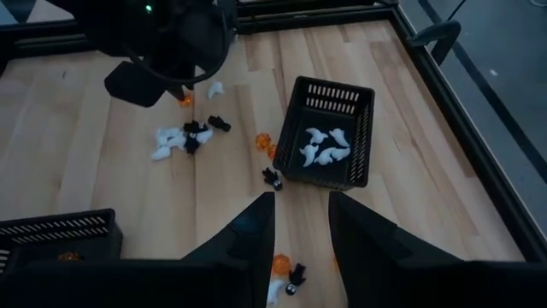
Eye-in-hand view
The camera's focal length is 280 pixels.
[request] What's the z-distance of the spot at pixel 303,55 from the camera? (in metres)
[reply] 0.510 metres.
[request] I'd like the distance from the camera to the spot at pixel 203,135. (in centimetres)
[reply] 41.1 centimetres.
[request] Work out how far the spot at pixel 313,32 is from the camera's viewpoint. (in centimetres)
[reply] 54.3 centimetres.
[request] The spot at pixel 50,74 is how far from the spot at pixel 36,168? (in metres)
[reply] 0.193 metres.
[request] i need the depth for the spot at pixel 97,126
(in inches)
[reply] 16.8 inches.
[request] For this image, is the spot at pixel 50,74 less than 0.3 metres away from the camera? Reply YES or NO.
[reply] NO.
